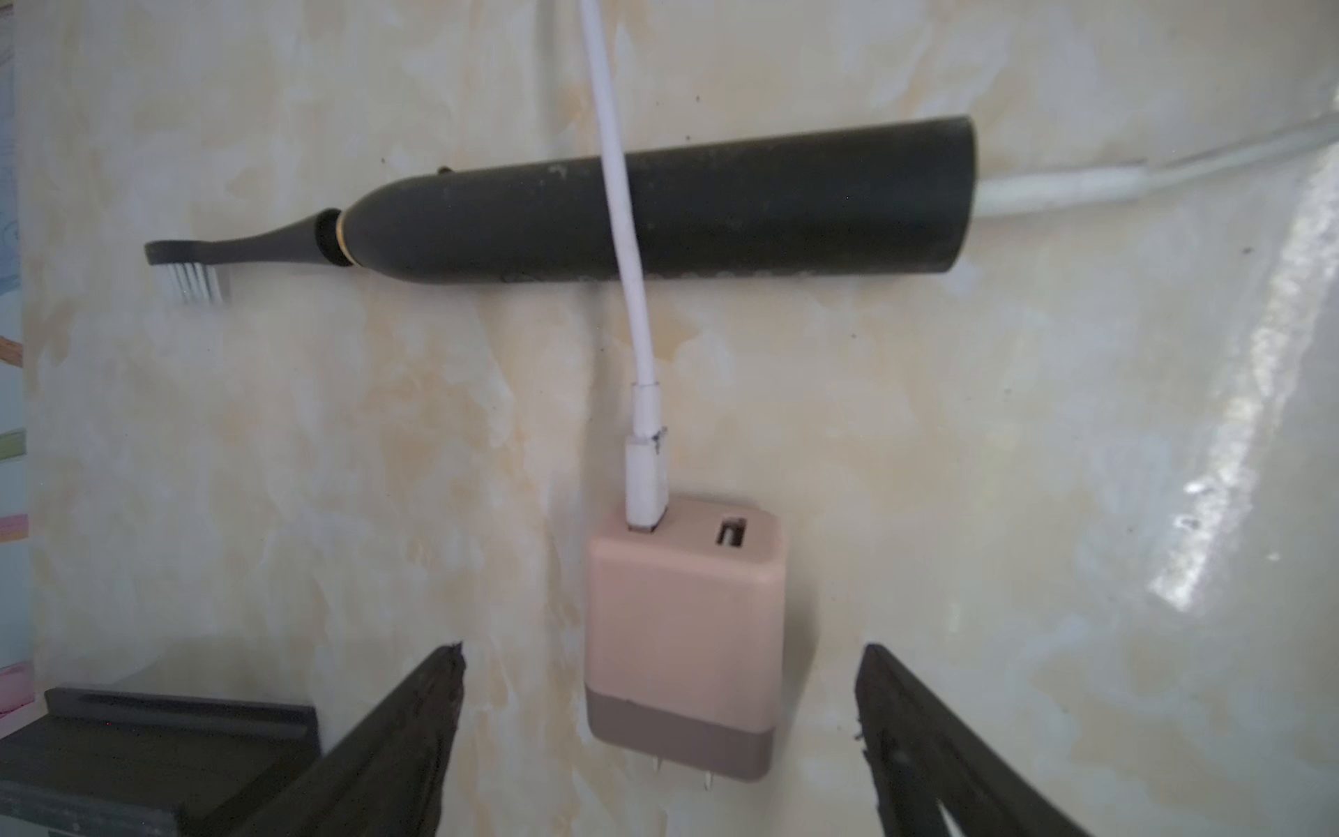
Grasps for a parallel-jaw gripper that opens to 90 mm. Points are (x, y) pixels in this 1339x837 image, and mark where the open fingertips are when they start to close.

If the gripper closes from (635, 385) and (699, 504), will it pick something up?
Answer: No

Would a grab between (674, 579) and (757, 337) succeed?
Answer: No

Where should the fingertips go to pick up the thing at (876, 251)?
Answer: [[607, 436], [731, 453]]

